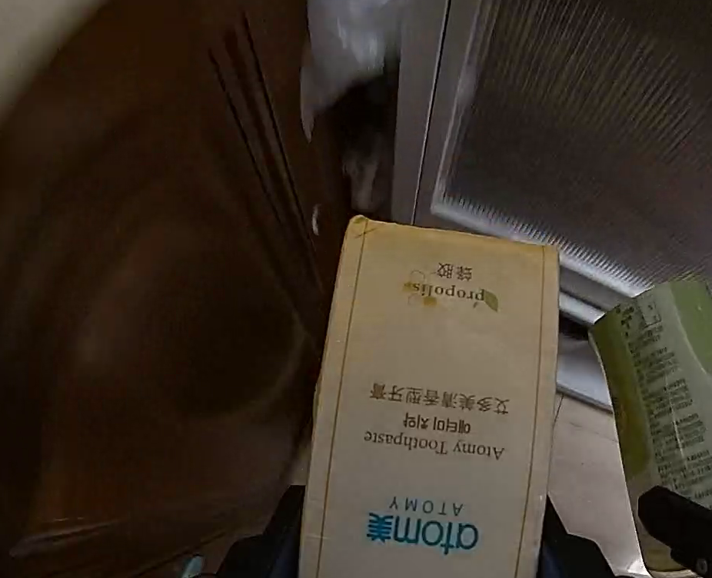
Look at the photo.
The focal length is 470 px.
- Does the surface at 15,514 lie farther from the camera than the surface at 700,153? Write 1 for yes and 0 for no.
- 0
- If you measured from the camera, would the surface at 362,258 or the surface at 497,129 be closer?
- The surface at 362,258.
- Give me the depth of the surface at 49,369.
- 13.4 centimetres.
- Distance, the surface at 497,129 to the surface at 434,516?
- 22.8 centimetres.
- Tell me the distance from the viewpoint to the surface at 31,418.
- 12.9 centimetres.
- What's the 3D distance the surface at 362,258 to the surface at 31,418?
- 12.3 centimetres.
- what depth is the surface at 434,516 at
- 8.5 centimetres.
